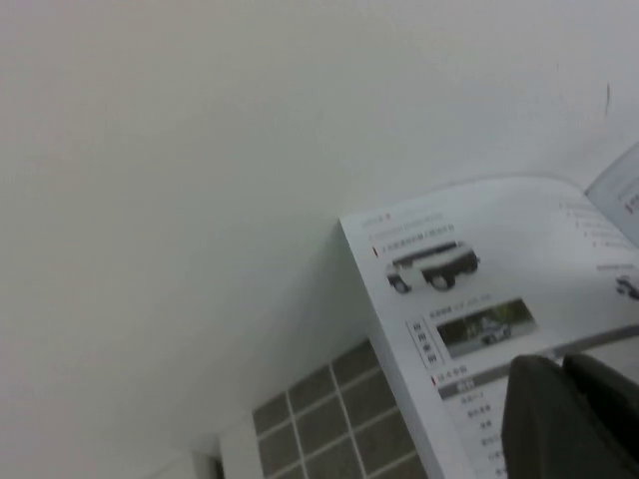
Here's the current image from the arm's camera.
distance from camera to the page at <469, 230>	45.4 centimetres
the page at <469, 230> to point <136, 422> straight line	31.0 centimetres
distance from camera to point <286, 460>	54.7 centimetres
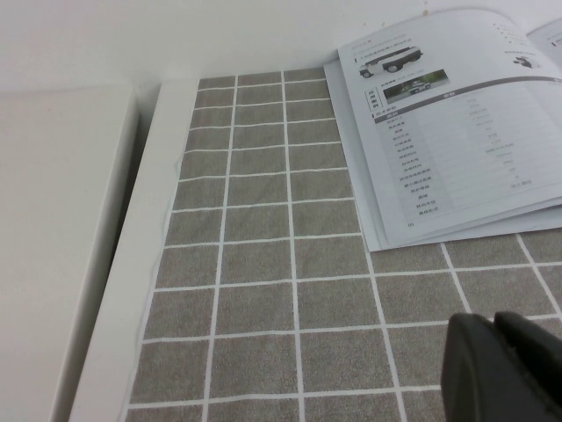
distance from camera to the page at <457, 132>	41.4 centimetres
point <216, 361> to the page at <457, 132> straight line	25.4 centimetres
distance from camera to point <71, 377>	31.2 centimetres
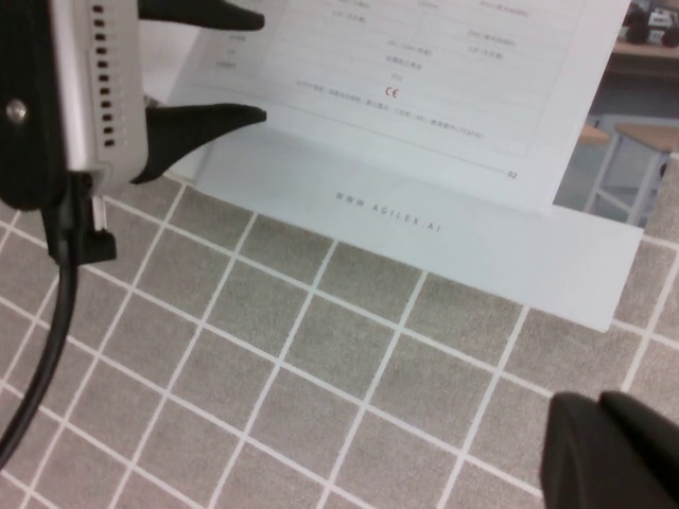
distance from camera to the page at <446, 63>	31.2 centimetres
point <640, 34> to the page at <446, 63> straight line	8.8 centimetres
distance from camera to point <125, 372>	34.0 centimetres
